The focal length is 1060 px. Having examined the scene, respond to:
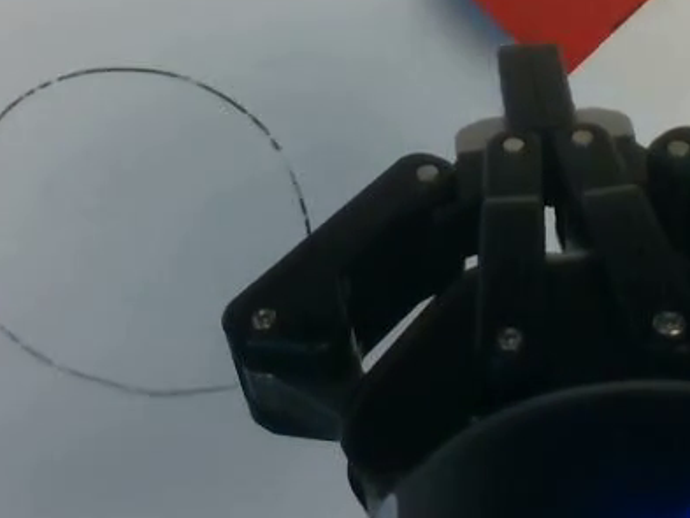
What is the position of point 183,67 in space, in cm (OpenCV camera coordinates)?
(-5.8, -7.0, 39.1)

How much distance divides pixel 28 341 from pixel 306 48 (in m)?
0.17

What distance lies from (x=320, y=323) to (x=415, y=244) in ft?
0.10

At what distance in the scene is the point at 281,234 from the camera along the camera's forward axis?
431 millimetres

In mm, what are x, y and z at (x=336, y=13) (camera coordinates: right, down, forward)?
(-3, -88, 384)

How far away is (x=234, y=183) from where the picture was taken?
0.42 m

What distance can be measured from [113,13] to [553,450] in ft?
1.00

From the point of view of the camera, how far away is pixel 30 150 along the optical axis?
0.41 meters

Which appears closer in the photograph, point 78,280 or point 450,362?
point 450,362

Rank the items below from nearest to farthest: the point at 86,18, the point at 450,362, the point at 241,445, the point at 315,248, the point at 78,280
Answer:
the point at 450,362, the point at 315,248, the point at 86,18, the point at 78,280, the point at 241,445

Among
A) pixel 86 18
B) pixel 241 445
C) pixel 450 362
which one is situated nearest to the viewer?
pixel 450 362

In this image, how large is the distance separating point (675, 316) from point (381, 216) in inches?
2.24

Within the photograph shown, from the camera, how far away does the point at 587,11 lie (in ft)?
1.10

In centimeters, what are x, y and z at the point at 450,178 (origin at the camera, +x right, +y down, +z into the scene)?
(1.8, -1.4, 18.3)

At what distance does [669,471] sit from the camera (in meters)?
0.11

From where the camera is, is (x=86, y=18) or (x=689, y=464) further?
(x=86, y=18)

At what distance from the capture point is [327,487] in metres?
0.51

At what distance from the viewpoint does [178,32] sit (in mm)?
384

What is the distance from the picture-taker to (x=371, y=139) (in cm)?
41.1

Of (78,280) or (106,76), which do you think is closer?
(106,76)

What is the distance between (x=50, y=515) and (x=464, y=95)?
0.27 metres

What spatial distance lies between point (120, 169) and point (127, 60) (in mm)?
44

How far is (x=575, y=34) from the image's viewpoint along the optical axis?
0.34m
